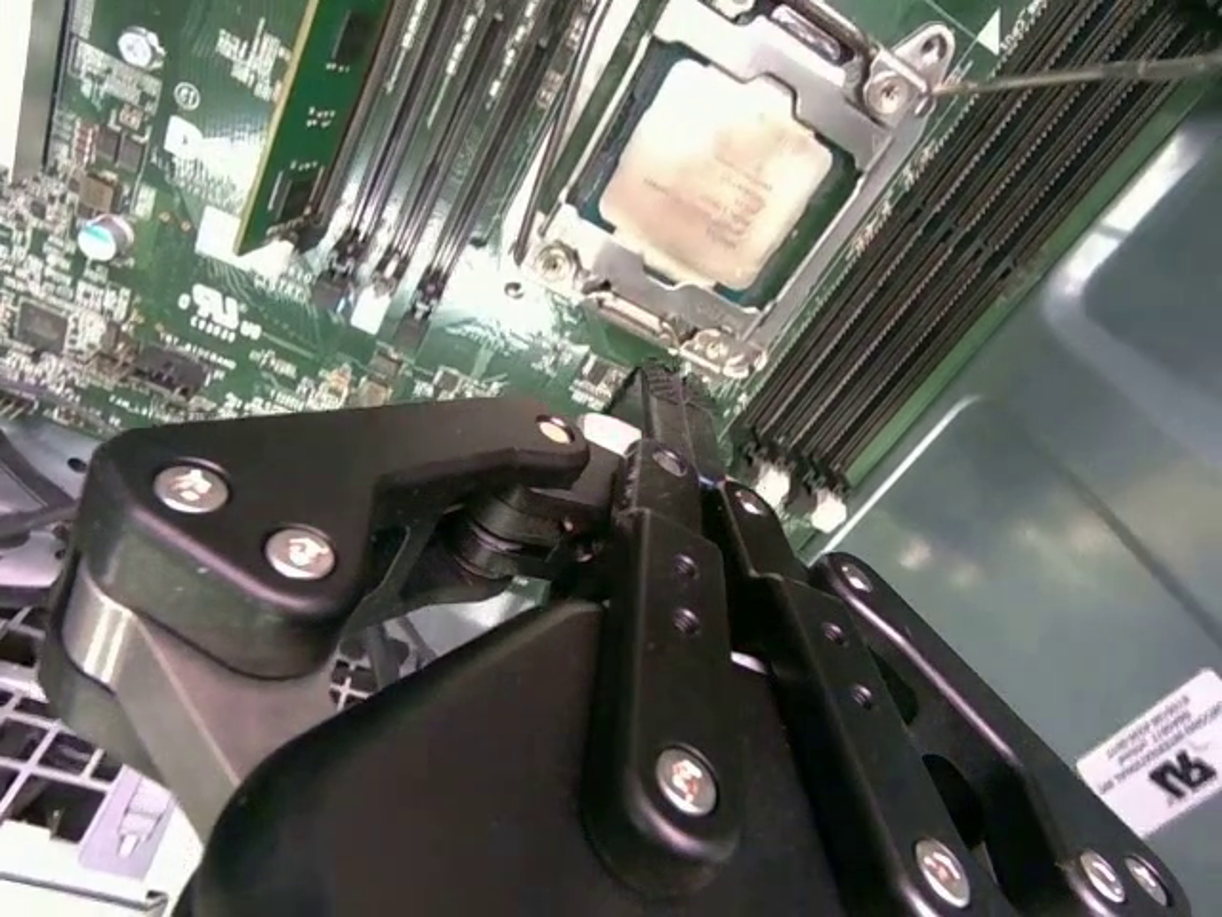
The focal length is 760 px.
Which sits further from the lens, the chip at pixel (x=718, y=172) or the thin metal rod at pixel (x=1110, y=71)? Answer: The chip
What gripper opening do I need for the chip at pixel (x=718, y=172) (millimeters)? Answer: 43 mm
